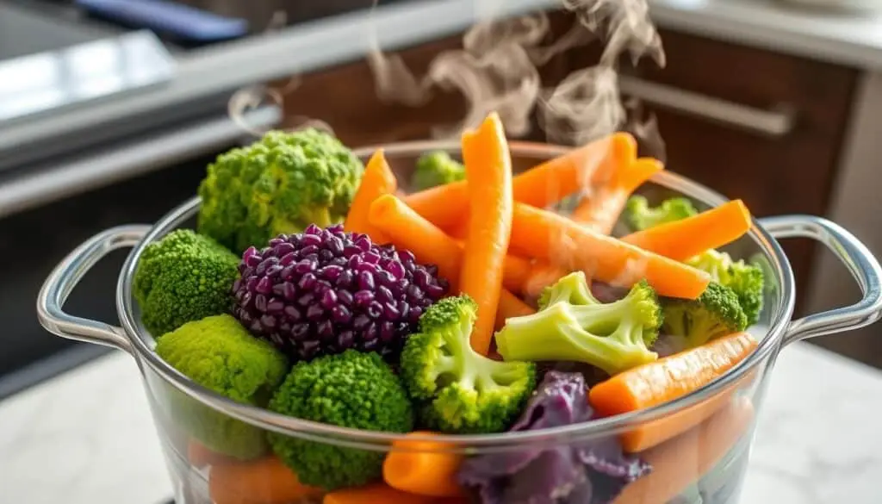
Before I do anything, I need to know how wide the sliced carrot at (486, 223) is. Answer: 0.7 in
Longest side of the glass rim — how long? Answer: 8.3 in
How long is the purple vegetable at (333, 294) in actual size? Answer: 2.9 in
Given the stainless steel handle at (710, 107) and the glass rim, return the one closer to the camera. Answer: the glass rim
